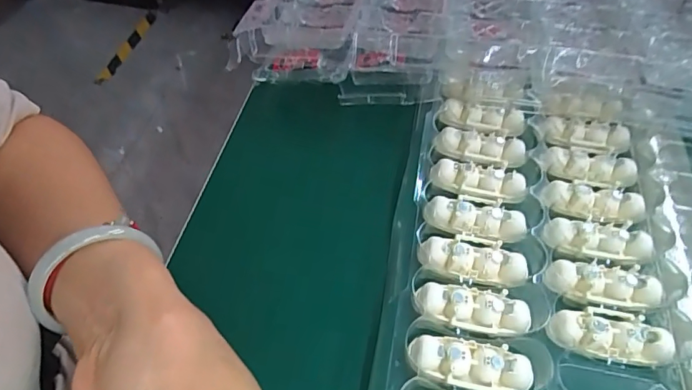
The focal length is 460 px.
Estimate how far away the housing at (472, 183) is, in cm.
30.8
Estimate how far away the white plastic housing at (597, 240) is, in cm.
28.4
